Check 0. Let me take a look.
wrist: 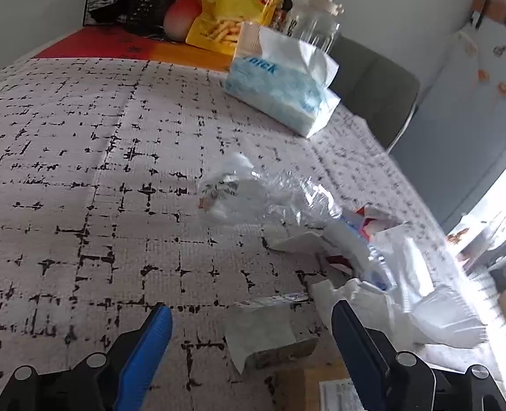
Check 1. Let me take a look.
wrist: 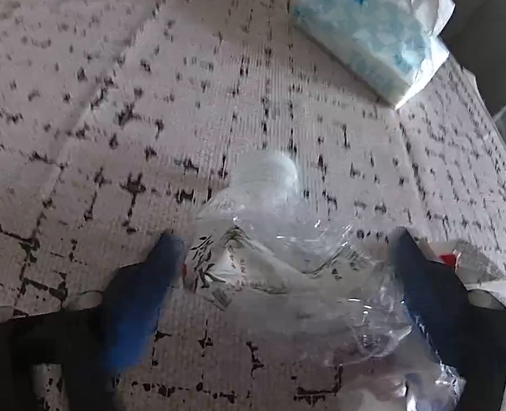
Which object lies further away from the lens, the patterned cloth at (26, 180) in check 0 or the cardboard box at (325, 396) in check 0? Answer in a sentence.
I think the patterned cloth.
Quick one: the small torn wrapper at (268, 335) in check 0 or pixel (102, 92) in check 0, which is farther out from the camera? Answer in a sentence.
It would be pixel (102, 92) in check 0.
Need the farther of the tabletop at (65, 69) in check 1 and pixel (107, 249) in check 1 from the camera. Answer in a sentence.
The tabletop at (65, 69) in check 1 sits farther back.
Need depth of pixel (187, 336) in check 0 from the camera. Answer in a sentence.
I'd say 12.6 centimeters.
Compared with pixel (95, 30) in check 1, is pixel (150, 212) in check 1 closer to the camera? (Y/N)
Y
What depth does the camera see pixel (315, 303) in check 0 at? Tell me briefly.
Estimated at 16.2 centimeters.
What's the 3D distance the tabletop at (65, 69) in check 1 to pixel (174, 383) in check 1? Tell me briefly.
Somewhere around 18.5 centimeters.
